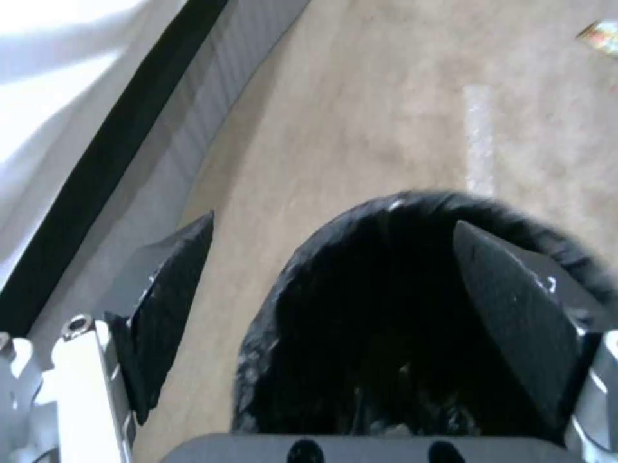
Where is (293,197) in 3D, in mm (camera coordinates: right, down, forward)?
(-32, -49, 631)

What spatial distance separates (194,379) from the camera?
1.633 ft

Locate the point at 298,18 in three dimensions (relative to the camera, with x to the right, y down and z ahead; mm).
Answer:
(-33, -470, 927)

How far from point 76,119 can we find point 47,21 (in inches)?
2.73

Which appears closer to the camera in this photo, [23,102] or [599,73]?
[23,102]

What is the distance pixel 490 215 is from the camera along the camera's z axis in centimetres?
23.0

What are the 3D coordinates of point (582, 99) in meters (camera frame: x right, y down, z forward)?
(0.552, -0.197, 0.630)

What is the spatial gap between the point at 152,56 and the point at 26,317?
0.31 metres

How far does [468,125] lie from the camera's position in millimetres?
646

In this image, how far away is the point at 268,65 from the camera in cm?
84.4

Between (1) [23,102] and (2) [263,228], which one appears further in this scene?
(2) [263,228]

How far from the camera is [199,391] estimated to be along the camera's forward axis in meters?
0.49

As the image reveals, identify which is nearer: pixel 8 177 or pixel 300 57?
pixel 8 177

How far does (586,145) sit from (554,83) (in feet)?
0.46

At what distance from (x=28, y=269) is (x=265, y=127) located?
0.50m

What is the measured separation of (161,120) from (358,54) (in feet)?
1.63

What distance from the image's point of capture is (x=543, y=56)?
2.308 ft

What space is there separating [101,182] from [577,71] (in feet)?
2.99

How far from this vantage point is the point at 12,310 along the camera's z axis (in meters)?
0.32

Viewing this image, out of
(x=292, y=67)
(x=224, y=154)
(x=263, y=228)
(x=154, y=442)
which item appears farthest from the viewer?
(x=292, y=67)

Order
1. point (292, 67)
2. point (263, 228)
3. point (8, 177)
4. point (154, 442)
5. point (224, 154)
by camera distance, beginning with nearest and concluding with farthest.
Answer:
1. point (8, 177)
2. point (154, 442)
3. point (263, 228)
4. point (224, 154)
5. point (292, 67)

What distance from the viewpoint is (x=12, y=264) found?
292 mm

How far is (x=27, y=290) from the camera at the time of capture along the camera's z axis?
332 mm
